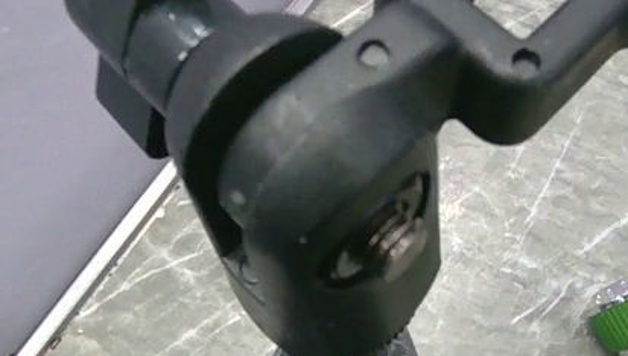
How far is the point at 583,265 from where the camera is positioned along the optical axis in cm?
34.8

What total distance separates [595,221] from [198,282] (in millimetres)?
230

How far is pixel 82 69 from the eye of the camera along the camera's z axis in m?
0.37

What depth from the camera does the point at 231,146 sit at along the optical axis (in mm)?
83

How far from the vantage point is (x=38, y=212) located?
0.39m

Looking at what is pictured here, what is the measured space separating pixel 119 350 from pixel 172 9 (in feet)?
1.05

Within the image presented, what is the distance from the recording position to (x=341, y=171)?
0.254 feet

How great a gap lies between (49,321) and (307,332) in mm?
359

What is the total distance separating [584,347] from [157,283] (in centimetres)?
24.4

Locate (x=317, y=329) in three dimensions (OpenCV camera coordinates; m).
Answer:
(0.001, 0.021, 0.088)

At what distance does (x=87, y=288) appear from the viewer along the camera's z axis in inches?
16.05

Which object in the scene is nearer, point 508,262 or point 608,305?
point 608,305

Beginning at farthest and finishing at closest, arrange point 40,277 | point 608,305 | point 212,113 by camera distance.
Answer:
1. point 40,277
2. point 608,305
3. point 212,113

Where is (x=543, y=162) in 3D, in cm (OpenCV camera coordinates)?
(13.6, -1.0, 37.8)

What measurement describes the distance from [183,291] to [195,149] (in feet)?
1.04

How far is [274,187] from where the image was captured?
0.08m

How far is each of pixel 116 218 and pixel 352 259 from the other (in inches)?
15.09

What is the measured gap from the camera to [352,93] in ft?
0.27

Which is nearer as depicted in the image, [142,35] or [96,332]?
[142,35]

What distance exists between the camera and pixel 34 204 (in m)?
0.39

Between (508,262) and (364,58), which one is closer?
(364,58)

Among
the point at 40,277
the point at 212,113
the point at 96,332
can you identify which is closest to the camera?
the point at 212,113

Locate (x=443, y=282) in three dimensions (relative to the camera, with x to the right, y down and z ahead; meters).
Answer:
(0.072, 0.058, 0.358)
